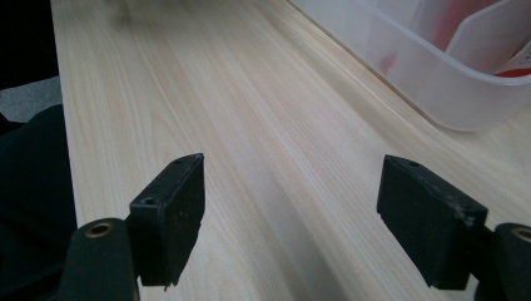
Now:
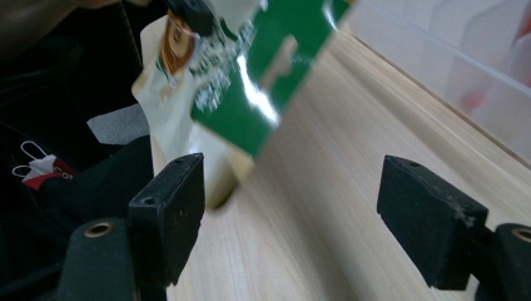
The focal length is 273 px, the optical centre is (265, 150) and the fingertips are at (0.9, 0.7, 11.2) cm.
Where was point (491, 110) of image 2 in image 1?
[404, 70]
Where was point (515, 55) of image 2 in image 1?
[419, 16]
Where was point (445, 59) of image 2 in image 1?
[365, 20]
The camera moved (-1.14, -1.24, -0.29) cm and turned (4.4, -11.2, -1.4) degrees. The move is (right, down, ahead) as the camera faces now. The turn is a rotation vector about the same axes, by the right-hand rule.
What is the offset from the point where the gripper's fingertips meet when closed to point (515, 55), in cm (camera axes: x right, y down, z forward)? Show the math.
Same point in image 1: (419, 16)
Lens distortion: small
Without the rotation = (419, 16) rotated by (-4.4, 11.2, 1.4) degrees = (495, 29)
Parallax in y = 29 − 55 = -26 px
Pixels from centre = 29 − 150 = -121 px
Depth = (focal length × move down − pixels from centre × move ahead) ÷ parallax = (273 × (-1.24) − (-121) × (-0.29)) ÷ (-26) = (-338.52 − 35.09) ÷ (-26) = -373.61 ÷ (-26) = 14.4 cm
Right of the camera = (x − centre x) × depth ÷ focal length = (515 − 265) × 14.4 ÷ 273 = 13.2 cm
Down from the camera = (y − centre y) × depth ÷ focal length = (55 − 150) × 14.4 ÷ 273 = -5.0 cm
From the fingertips = (right, down, depth) − fingertips = (13.2, -5.0, 14.4) − (0.9, 0.7, 11.2) = (12.3, -5.7, 3.2) cm
Is that point where the fingertips would close? no
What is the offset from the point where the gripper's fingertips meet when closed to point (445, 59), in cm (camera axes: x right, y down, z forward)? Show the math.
Same point in image 1: (365, 20)
Lens distortion: small
Without the rotation = (365, 20) rotated by (-4.4, 11.2, 1.4) degrees = (429, 37)
Parallax in y = 37 − 59 = -22 px
Pixels from centre = 37 − 150 = -113 px
Depth = (focal length × move down − pixels from centre × move ahead) ÷ parallax = (273 × (-1.24) − (-113) × (-0.29)) ÷ (-22) = (-338.52 − 32.77) ÷ (-22) = -371.29 ÷ (-22) = 16.9 cm
Right of the camera ≈ 11.3 cm
Down from the camera ≈ -5.7 cm
From the fingertips = (right, down, depth) − fingertips = (11.3, -5.7, 16.9) − (0.9, 0.7, 11.2) = (10.4, -6.4, 5.7) cm
Is that point where the fingertips would close? no
